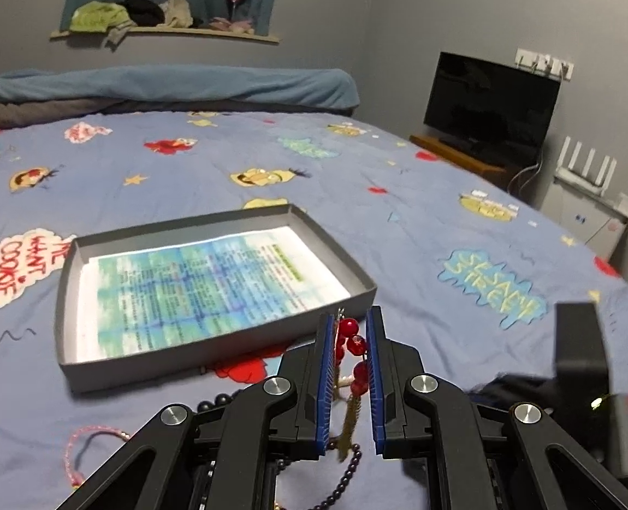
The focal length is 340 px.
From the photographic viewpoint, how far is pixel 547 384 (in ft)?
0.625

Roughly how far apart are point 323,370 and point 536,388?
0.652 ft

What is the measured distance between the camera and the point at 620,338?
345 millimetres

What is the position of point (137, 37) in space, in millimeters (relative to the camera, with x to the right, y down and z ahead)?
(-1187, -1355, 1615)

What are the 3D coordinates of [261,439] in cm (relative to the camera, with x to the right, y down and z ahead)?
(-1.2, 3.9, 6.4)

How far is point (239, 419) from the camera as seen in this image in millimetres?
69

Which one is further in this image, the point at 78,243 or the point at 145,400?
the point at 78,243

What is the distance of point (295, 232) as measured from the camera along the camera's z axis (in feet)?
1.480

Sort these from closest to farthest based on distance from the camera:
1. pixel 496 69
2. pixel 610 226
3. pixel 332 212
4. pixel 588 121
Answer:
1. pixel 332 212
2. pixel 610 226
3. pixel 588 121
4. pixel 496 69

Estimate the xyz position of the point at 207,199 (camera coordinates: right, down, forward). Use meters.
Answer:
(-0.172, -0.087, 0.517)

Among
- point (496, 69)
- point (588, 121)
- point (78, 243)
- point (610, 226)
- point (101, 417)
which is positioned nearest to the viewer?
point (101, 417)

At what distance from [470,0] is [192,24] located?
6.217 feet

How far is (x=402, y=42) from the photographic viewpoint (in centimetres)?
193.3

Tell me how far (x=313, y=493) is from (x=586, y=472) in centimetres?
18.8

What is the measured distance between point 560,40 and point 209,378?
74.98 inches

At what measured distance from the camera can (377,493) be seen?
18.1 cm

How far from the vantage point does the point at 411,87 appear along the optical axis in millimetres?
1952

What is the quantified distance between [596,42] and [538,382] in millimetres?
1718

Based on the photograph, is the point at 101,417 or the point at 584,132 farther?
the point at 584,132

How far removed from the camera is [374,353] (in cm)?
10.1

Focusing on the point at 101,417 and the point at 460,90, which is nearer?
the point at 101,417

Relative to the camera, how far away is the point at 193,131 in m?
0.823

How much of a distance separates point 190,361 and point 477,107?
167.6cm
